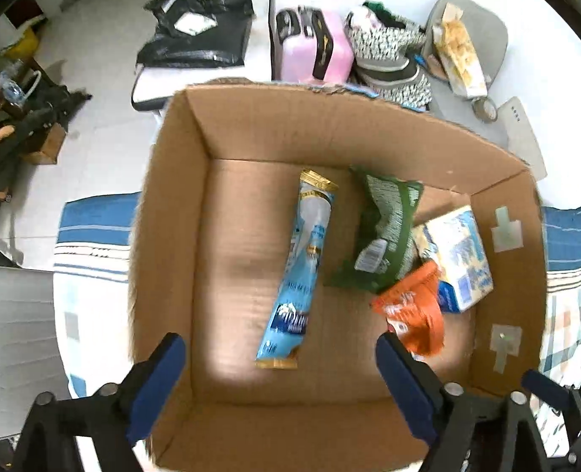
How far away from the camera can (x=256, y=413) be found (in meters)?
0.185

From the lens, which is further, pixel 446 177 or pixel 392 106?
pixel 446 177

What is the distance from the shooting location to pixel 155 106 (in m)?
0.616

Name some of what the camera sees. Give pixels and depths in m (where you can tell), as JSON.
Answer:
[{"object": "tape roll", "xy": [486, 108]}, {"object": "open cardboard box", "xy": [260, 123], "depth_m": 0.188}, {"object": "green packet", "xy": [383, 233], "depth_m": 0.198}, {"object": "orange packet", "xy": [417, 309], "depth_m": 0.184}, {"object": "long light-blue packet", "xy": [303, 271], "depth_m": 0.205}, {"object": "pink case", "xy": [315, 47], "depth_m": 0.615}]

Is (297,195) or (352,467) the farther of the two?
(297,195)

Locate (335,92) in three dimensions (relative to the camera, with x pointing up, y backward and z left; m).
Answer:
(0.097, -0.154, -0.031)

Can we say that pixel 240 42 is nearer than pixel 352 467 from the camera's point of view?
No

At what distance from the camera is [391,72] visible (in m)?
0.625

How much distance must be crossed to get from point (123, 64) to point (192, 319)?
1.724m

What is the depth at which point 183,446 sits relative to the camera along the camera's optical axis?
0.120 metres

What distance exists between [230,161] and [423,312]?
0.719ft

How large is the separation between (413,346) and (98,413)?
8.83 inches

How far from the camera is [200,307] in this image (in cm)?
21.2

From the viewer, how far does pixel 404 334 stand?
0.204 m

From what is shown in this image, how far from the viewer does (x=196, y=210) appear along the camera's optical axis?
0.214 m

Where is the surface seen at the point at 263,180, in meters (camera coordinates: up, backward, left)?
(0.053, -0.243, 0.026)

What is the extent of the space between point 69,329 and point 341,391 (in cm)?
29.8

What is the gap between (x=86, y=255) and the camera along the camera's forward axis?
0.212m
